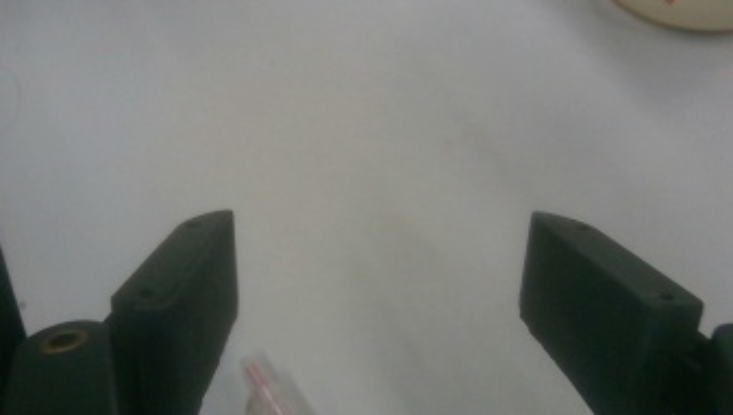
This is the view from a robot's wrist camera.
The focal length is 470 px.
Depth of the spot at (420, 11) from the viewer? about 0.235m
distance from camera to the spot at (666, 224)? about 0.190m
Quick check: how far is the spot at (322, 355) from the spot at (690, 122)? about 0.180m
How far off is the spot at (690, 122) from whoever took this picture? about 0.207m
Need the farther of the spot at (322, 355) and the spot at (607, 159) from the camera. the spot at (607, 159)
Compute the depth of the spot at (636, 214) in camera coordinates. about 0.192m
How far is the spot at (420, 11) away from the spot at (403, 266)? about 0.130m
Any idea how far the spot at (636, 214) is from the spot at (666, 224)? about 0.011m
